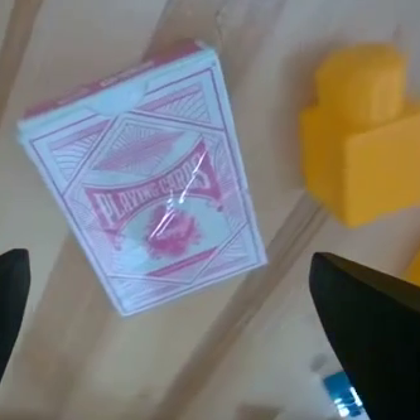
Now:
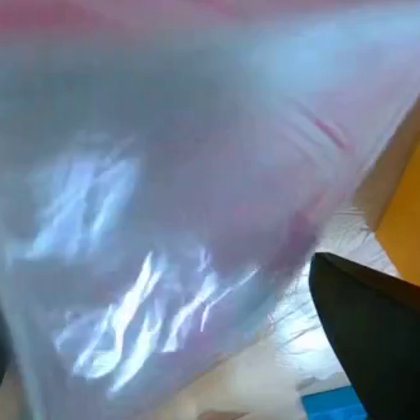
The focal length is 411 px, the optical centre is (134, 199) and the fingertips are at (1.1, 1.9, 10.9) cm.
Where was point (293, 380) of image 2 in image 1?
[308, 355]
